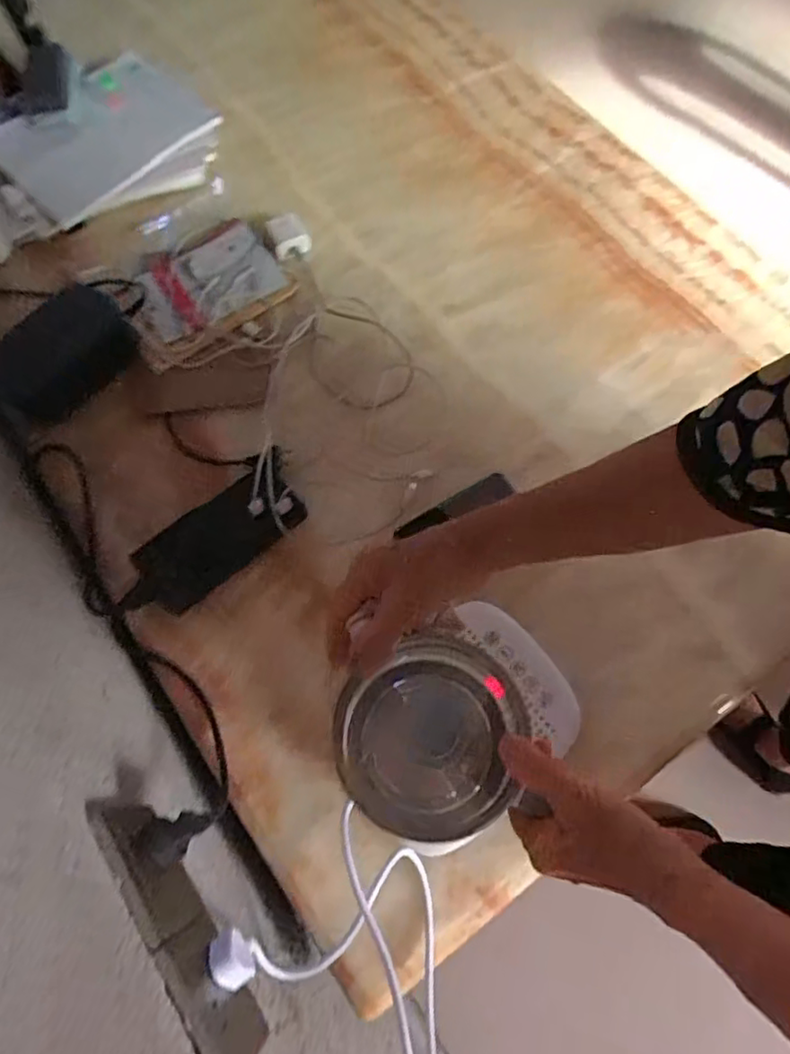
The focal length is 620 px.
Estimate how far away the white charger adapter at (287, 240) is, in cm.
77.9
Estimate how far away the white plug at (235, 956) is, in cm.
40.4
